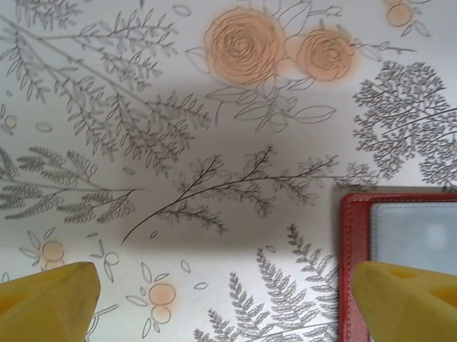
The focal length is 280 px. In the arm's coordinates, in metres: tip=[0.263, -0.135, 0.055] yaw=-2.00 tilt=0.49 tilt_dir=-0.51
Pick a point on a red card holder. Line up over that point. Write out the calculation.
Red card holder: at (354, 214)
Where the gripper would land: (232, 244)
Gap right in the picture ≈ 0.059 m
Gap up in the picture ≈ 0.015 m
Picture right, in the arm's axes = (cos(yaw), sin(yaw)) = (cos(-2.00), sin(-2.00)) = (-0.416, -0.909)
Picture up, in the arm's axes = (-sin(yaw), cos(yaw)) = (0.909, -0.416)
Move = gap right × picture right + gap up × picture up = 0.059 × (-0.416, -0.909) + 0.015 × (0.909, -0.416) = (-0.011, -0.060) m
New position = tip + move = (0.263, -0.135) + (-0.011, -0.060) = (0.252, -0.195) m
Distance to move = √((-0.011)² + (-0.060)²) = 0.061 m
Lined up before moving (within 0.02 m)? 0.061 ≥ 0.02, so no
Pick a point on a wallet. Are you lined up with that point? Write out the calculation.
Wallet: at (405, 229)
Where the gripper would land: (232, 244)
Gap right in the picture ≈ 0.086 m
Gap up in the picture ≈ 0.006 m
Picture right, in the arm's axes = (cos(yaw), sin(yaw)) = (cos(-2.00), sin(-2.00)) = (-0.416, -0.909)
Picture up, in the arm's axes = (-sin(yaw), cos(yaw)) = (0.909, -0.416)
Move = gap right × picture right + gap up × picture up = 0.086 × (-0.416, -0.909) + 0.006 × (0.909, -0.416) = (-0.030, -0.081) m
New position = tip + move = (0.263, -0.135) + (-0.030, -0.081) = (0.233, -0.216) m
Distance to move = √((-0.030)² + (-0.081)²) = 0.086 m
Lined up (within 0.02 m)? 0.086 ≥ 0.02, so no
